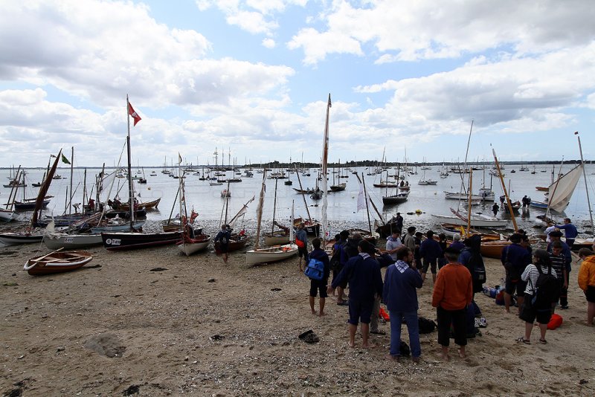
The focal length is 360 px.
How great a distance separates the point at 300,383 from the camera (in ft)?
17.4

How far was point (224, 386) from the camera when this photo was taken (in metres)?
5.27

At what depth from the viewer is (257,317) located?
843 centimetres

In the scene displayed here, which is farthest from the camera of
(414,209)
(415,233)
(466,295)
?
(414,209)

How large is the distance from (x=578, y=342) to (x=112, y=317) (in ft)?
33.4

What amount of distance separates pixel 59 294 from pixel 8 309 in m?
1.61

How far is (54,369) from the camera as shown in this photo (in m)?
6.15

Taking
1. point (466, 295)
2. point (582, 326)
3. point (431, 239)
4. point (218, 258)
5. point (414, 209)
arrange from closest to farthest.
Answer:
point (466, 295) < point (582, 326) < point (431, 239) < point (218, 258) < point (414, 209)

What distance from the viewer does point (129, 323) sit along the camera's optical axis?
27.7 ft

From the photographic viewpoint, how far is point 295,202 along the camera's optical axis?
183ft

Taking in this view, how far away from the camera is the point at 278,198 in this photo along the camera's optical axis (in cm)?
6241

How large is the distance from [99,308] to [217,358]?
5.45m

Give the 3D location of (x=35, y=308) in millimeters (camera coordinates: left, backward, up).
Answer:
(7446, -10094, -3116)

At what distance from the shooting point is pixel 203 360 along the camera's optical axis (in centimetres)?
618

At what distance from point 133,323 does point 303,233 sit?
5799 millimetres

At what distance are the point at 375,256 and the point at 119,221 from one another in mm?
25306

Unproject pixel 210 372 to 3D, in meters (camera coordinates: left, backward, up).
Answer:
(1.39, -5.69, -2.79)

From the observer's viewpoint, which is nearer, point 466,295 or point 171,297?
point 466,295

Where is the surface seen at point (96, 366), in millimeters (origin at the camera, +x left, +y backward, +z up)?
(3483, -6152, -2916)

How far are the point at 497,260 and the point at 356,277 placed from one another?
13367mm

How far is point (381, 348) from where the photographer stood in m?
6.29

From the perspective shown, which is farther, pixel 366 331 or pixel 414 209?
pixel 414 209

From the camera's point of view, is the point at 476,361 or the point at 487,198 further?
the point at 487,198
